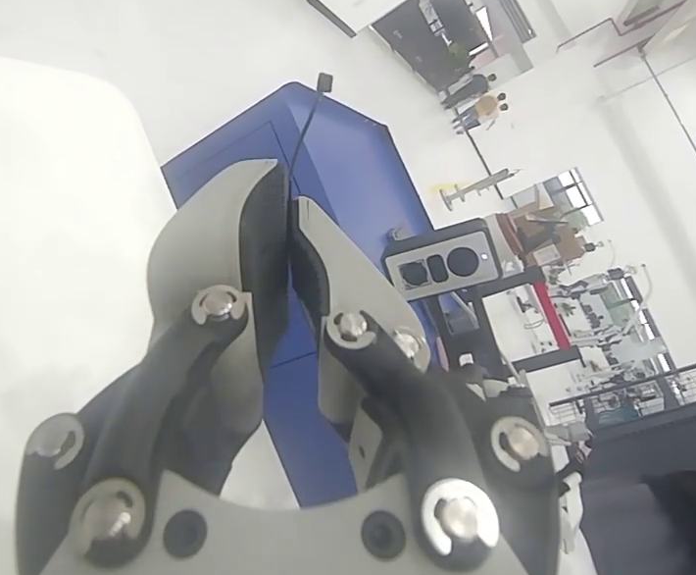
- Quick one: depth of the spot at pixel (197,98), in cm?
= 192.6
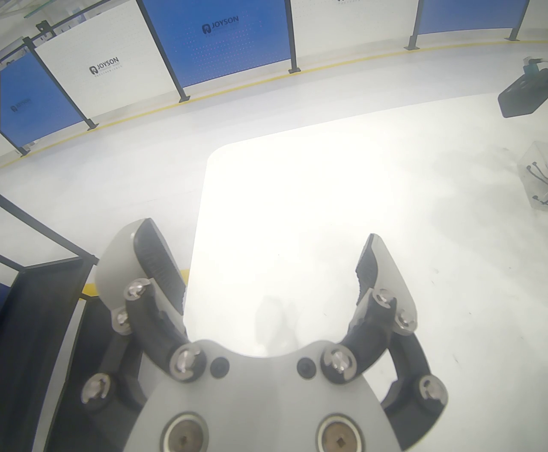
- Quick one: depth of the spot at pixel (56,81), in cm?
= 240.4
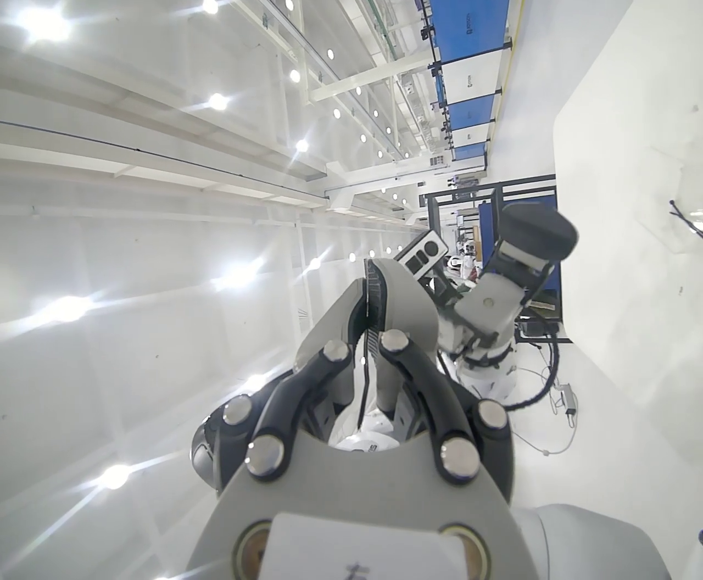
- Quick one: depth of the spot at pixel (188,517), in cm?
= 297.2
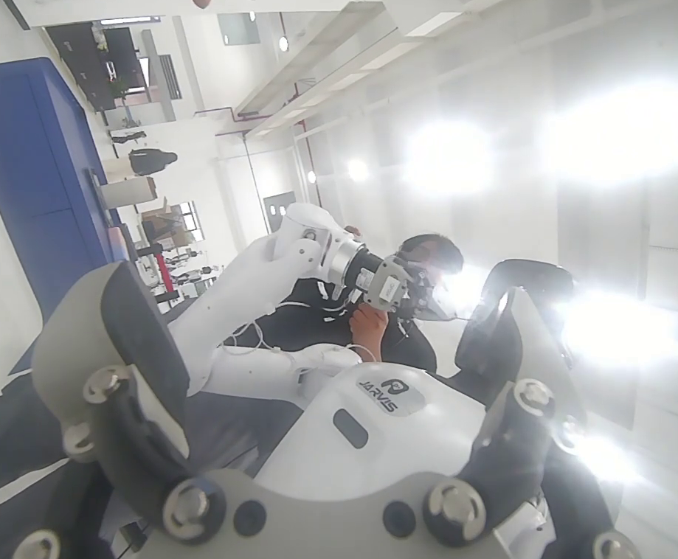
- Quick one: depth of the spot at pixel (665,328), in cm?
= 422.6
